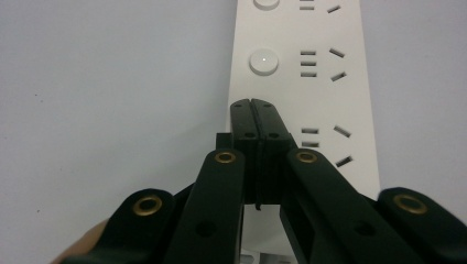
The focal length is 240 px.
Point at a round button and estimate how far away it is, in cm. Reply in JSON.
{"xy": [263, 61], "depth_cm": 12.4}
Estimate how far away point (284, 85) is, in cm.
12.1
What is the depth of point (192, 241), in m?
0.05
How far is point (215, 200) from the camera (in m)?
0.06
